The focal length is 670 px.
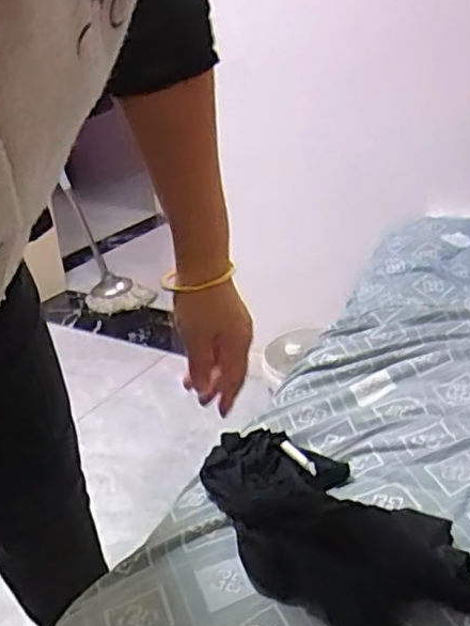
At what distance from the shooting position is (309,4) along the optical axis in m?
1.792

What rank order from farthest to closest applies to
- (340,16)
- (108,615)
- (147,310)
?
(147,310), (340,16), (108,615)

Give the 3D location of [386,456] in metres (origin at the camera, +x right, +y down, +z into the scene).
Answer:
(0.178, 0.169, 0.792)

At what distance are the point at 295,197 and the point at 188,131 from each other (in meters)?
1.243

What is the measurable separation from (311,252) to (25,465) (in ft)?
3.519

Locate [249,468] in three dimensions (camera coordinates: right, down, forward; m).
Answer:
(0.016, 0.175, 0.763)

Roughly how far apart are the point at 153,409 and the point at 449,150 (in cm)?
102.2

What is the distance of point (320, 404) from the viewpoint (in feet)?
3.058

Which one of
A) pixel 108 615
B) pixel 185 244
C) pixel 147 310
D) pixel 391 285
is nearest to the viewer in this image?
pixel 185 244

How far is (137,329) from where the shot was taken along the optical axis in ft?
7.667

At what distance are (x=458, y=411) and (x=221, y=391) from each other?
41.6cm

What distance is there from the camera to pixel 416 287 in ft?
3.983

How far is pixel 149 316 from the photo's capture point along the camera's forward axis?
247.9 centimetres

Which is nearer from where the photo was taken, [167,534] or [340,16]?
[167,534]

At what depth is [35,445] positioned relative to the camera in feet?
2.416

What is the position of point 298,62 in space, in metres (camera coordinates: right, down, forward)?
(0.177, -0.697, 1.843)

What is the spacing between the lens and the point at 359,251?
162.8cm

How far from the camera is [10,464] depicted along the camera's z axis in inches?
28.89

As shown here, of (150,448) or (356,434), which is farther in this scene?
(150,448)

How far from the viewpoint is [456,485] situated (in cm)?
73.5

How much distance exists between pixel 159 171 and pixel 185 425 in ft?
4.291

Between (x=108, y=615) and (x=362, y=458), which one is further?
(x=362, y=458)

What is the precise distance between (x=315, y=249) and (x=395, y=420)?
0.862 meters
